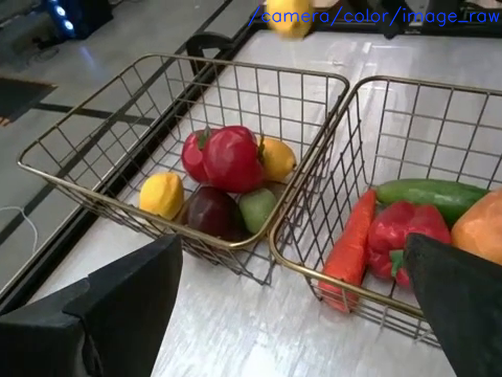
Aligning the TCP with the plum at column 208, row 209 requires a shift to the left.
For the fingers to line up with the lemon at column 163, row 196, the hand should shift 122 mm left.
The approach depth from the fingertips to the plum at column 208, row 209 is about 220 mm.
